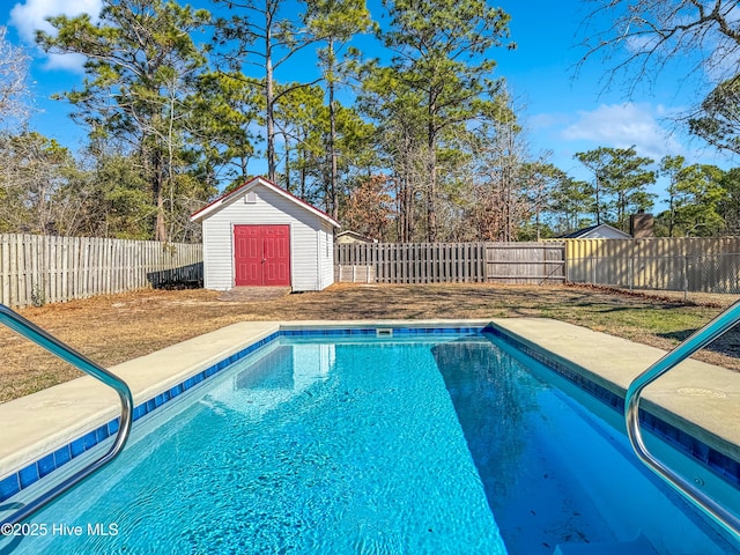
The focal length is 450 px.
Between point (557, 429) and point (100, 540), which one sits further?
point (557, 429)

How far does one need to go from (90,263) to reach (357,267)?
8955 mm

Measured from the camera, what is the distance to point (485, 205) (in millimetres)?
23594

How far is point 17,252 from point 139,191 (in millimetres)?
11309

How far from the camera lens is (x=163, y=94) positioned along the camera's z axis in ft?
63.1

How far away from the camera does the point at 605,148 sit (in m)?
36.9

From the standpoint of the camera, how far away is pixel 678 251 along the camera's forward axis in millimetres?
16844

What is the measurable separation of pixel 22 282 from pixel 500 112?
19183 mm

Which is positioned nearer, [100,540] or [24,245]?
[100,540]

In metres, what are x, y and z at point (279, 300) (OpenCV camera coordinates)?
(-2.49, 0.62, 12.43)

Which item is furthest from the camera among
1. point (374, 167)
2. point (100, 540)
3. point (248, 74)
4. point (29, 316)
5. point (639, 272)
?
point (374, 167)

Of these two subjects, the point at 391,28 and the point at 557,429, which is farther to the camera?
the point at 391,28

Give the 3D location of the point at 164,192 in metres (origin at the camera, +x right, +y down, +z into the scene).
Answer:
(-9.79, -4.06, 21.59)

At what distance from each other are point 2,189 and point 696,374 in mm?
18434

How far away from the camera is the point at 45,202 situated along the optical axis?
63.4ft

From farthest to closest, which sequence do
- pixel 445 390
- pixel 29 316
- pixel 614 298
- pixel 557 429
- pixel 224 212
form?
1. pixel 224 212
2. pixel 614 298
3. pixel 29 316
4. pixel 445 390
5. pixel 557 429

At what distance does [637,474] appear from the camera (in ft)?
9.83

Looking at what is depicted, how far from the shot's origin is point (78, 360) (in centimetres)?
205

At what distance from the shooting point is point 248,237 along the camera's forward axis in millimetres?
14031

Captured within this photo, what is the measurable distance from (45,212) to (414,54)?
17.2 m

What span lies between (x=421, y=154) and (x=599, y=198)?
75.0 feet

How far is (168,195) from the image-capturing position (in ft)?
71.3

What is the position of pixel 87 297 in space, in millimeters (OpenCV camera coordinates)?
(-7399, 530, 11844)
